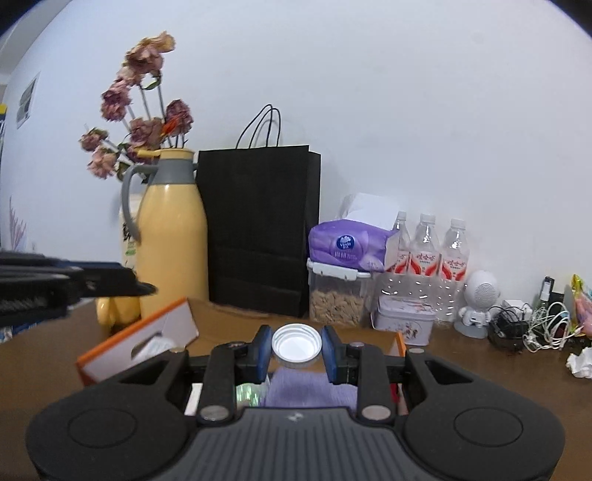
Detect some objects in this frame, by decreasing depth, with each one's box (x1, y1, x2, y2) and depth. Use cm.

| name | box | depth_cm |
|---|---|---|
| clear plastic bottle | [388, 211, 411, 274] | 51.1 |
| black paper bag | [196, 145, 320, 316] | 50.3 |
| dried pink flower | [79, 128, 108, 152] | 50.1 |
| clear plastic bottle | [409, 213, 440, 277] | 49.6 |
| clear plastic bottle | [440, 219, 470, 281] | 48.1 |
| clear plastic container | [307, 259, 373, 326] | 47.4 |
| dried pink flower | [87, 147, 118, 179] | 45.5 |
| dried pink flower | [130, 117, 163, 149] | 43.1 |
| purple tissue pack | [309, 219, 399, 272] | 43.1 |
| dried pink flower | [166, 99, 194, 136] | 42.8 |
| yellow thermos jug | [121, 148, 209, 318] | 41.5 |
| dried pink flower | [117, 65, 143, 87] | 39.1 |
| dried pink flower | [101, 79, 131, 121] | 38.3 |
| dried pink flower | [124, 39, 163, 76] | 29.6 |
| purple cloth | [263, 367, 357, 410] | 25.2 |

